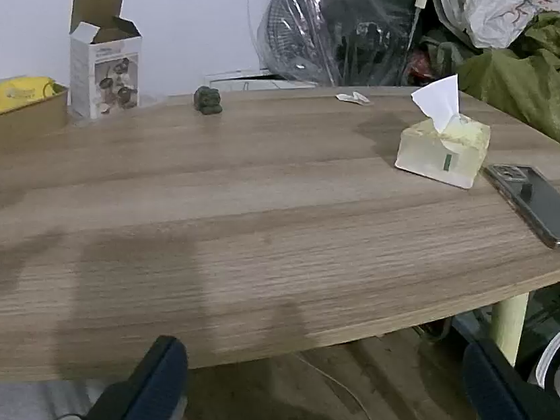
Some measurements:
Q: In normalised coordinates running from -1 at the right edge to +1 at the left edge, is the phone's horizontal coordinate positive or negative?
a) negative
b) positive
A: a
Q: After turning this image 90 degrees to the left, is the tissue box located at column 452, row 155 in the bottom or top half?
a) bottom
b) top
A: b
